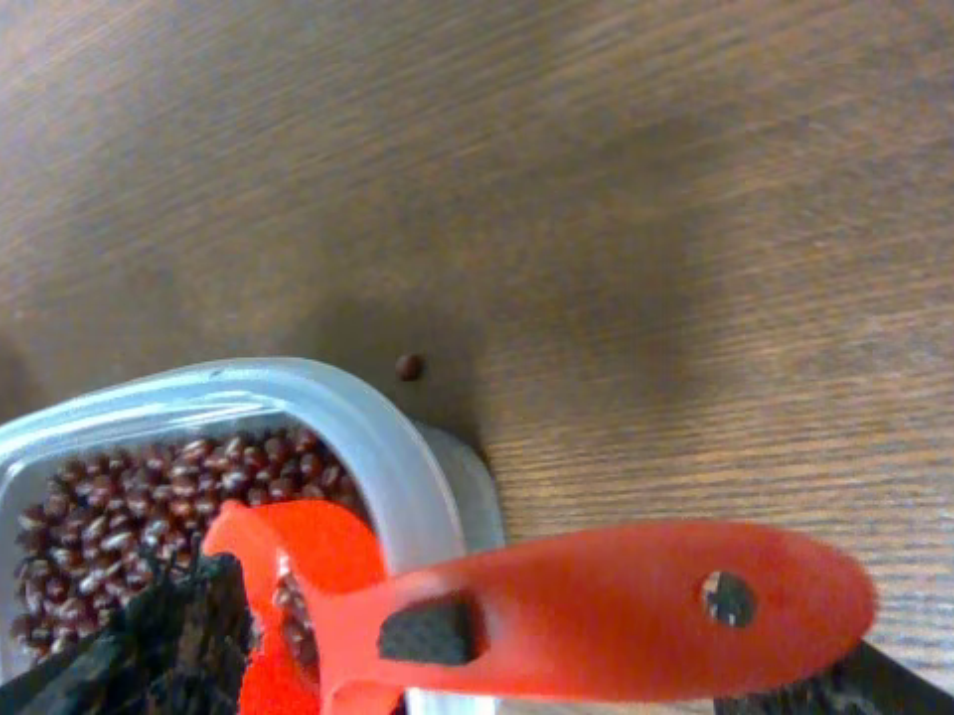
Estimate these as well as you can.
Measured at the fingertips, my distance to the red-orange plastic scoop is 0.9 in.
